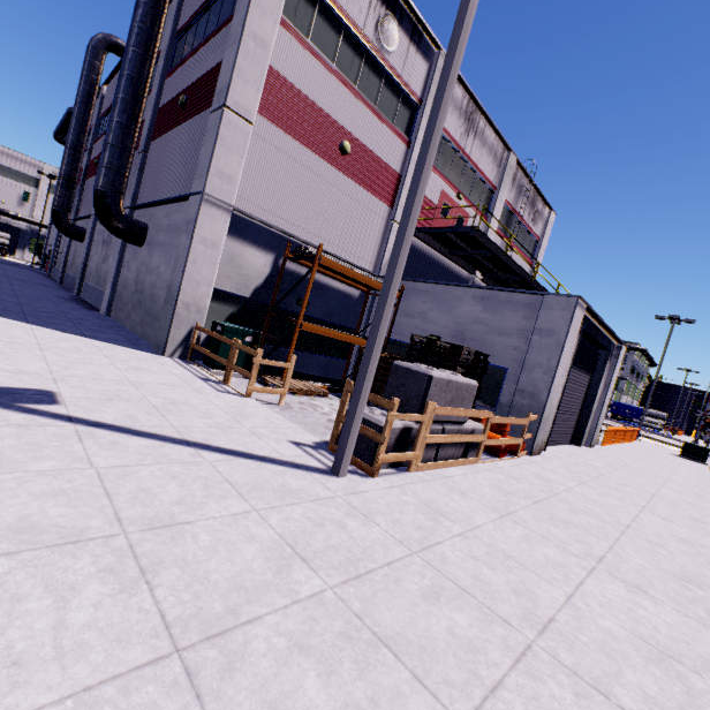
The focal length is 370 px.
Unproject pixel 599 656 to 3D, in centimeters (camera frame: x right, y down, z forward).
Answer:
(210, 258, 318)

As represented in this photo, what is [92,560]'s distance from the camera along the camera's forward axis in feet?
8.75

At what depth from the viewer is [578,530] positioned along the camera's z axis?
6016mm

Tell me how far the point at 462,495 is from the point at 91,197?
96.9ft

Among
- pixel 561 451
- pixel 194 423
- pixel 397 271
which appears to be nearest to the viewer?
pixel 397 271

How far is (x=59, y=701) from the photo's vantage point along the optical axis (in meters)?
1.77

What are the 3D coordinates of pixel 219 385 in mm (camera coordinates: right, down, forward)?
(-3388, 771, 9173)

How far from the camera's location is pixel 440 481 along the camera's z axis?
6.58m

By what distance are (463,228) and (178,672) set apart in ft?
54.3

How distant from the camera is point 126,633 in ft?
7.21

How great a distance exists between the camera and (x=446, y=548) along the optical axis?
428cm

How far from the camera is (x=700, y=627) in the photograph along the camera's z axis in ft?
13.4

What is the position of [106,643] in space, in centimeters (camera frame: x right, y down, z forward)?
(-143, 167, 210)

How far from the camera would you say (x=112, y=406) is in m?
5.79

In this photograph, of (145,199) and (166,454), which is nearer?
(166,454)

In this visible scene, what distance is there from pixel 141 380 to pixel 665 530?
1101 centimetres

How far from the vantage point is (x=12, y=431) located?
4165 millimetres

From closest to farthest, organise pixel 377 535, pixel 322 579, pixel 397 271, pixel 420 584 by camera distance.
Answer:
pixel 322 579 < pixel 420 584 < pixel 377 535 < pixel 397 271

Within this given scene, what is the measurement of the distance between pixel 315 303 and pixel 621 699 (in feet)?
43.1

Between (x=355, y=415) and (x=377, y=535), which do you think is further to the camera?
(x=355, y=415)

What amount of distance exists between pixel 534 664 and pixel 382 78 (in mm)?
17609

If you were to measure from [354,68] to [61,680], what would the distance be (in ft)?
55.5

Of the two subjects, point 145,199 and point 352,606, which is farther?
point 145,199
